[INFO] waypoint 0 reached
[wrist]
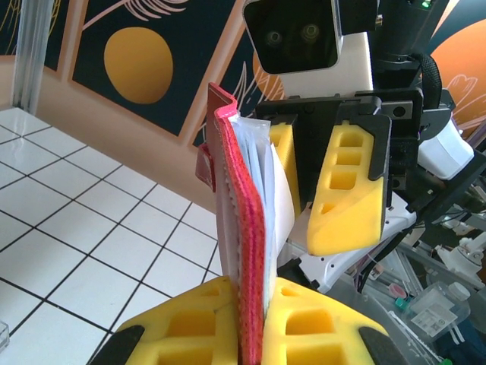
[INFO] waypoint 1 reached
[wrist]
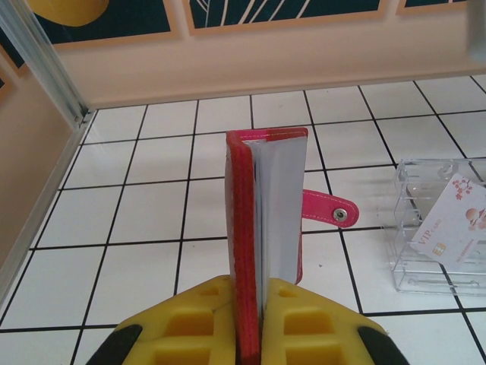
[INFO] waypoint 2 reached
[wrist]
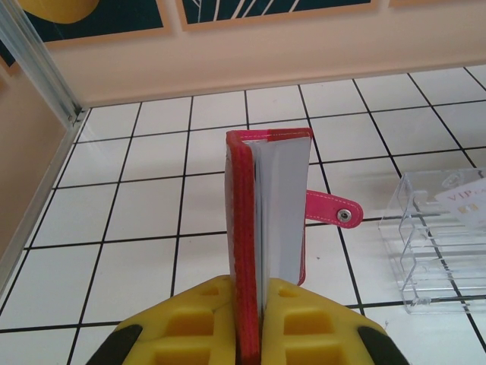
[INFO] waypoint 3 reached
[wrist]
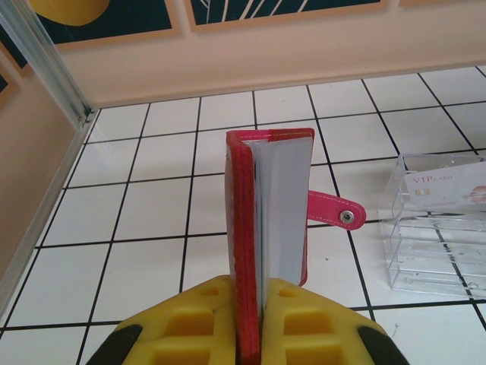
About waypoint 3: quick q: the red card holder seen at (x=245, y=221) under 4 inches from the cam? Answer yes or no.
Yes
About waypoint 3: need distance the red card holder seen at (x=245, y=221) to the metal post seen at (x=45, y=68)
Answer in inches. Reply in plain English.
Straight line: 24.8 inches.
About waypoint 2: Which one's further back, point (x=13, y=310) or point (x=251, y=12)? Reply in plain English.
The more distant is point (x=251, y=12).
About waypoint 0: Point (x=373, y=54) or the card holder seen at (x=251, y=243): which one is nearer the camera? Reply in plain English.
Closer: the card holder seen at (x=251, y=243)
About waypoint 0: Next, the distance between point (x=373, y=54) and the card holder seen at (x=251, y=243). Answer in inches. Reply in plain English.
Best guess: 7.9 inches.
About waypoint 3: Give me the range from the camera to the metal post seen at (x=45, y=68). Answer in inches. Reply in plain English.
21.1 inches from the camera.
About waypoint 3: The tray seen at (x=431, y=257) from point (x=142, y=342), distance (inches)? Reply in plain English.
Estimated: 14.0 inches.
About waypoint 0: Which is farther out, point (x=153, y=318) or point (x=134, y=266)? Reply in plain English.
Point (x=134, y=266) is deeper.
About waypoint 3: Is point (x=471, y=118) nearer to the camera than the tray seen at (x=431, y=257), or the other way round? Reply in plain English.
The tray seen at (x=431, y=257) is closer.
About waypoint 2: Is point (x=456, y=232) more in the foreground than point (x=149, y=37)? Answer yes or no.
Yes
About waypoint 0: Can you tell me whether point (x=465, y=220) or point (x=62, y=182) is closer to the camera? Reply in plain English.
Looks like point (x=62, y=182).
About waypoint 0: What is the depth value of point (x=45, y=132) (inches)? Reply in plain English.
28.3 inches or so.
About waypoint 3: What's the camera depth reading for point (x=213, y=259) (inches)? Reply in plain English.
The depth is 14.0 inches.
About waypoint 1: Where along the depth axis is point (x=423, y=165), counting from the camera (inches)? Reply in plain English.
Around 16.5 inches.
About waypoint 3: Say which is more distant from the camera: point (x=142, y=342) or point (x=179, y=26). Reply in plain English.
That's point (x=179, y=26).
